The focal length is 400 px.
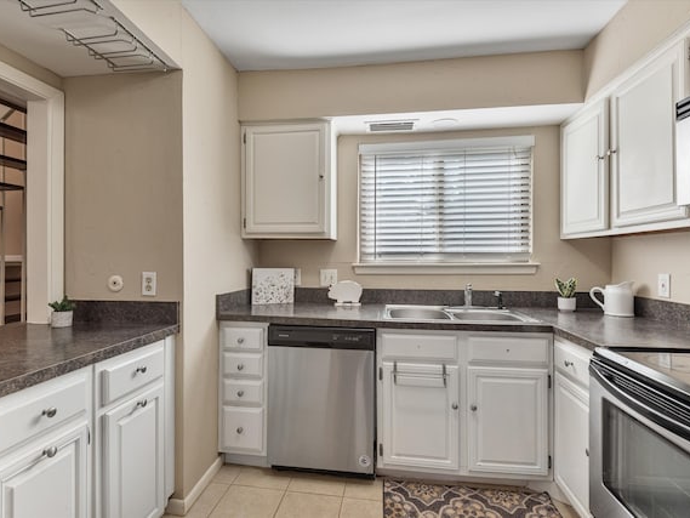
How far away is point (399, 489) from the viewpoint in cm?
214

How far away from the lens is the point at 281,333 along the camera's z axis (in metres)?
2.25

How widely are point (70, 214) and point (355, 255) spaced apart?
172 cm

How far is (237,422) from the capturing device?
2.31m

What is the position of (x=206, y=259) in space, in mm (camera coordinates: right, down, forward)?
(-756, 0, 2178)

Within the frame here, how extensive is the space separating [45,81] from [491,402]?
8.87ft

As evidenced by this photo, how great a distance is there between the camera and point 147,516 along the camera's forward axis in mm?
1695

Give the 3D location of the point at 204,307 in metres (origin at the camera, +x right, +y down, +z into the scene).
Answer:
(-0.76, 0.26, 2.15)

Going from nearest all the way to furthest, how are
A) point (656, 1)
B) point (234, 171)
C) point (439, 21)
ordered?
1. point (656, 1)
2. point (439, 21)
3. point (234, 171)

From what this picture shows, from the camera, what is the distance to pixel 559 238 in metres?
2.71

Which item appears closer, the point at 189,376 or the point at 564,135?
the point at 189,376

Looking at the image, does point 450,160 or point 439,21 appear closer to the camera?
point 439,21

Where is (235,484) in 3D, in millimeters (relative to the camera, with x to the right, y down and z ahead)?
(-595, 1227, 2174)

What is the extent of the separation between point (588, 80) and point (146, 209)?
2467 millimetres

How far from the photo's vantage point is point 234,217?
2.55 metres

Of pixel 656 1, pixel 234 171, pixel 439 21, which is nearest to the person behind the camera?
pixel 656 1

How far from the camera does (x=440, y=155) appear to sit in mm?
2838

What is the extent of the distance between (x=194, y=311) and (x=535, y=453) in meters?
1.89

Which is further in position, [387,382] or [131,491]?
[387,382]

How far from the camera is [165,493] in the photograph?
1.84 m

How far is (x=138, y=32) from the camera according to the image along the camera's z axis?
5.27 feet

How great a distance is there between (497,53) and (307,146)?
4.10 feet

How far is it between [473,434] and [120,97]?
8.12 ft
